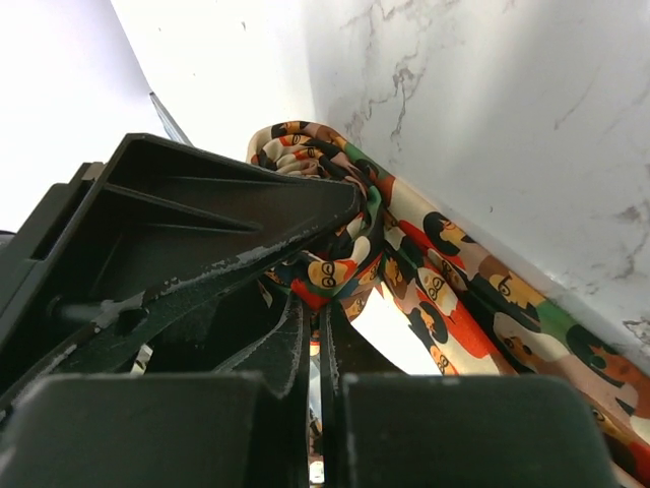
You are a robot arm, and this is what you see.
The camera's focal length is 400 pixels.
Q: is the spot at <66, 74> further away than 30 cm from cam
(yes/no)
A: yes
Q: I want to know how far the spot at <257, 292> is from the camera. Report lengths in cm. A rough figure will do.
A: roughly 17 cm
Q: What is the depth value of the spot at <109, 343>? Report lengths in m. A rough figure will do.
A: roughly 0.10 m
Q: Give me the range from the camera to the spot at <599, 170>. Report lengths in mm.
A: roughly 69 mm
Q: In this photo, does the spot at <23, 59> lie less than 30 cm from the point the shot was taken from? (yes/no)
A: no
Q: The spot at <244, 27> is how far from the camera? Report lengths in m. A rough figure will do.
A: roughly 0.18 m
